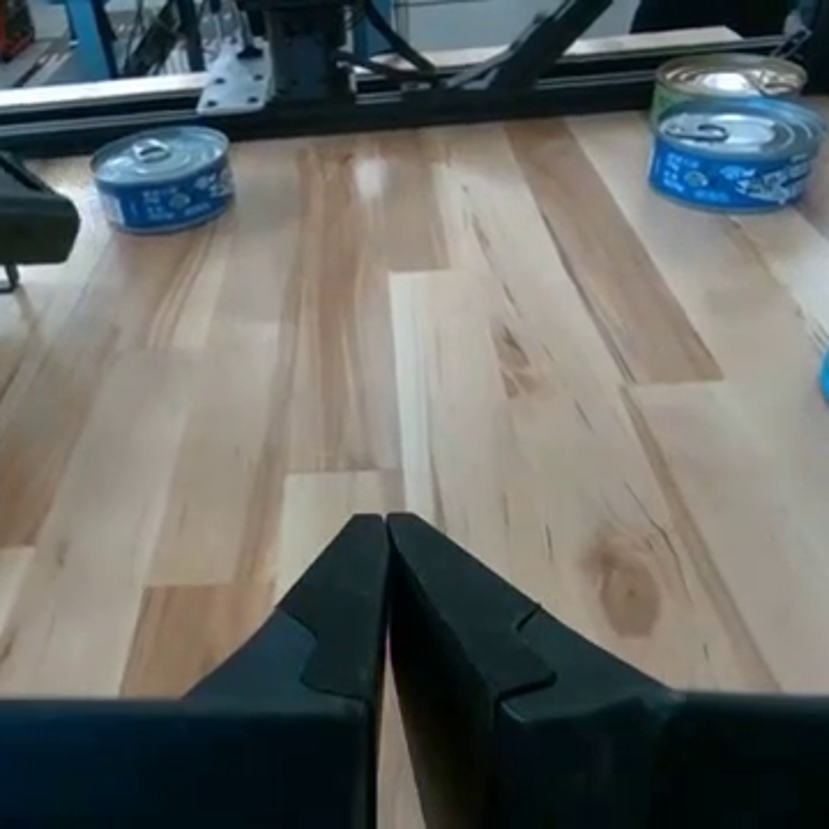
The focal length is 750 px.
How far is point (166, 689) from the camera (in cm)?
21.7
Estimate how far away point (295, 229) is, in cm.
43.2
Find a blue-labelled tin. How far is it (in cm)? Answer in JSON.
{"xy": [162, 171], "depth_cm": 43.3}
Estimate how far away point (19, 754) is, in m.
0.035
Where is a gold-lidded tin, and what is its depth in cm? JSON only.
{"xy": [698, 77], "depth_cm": 46.3}
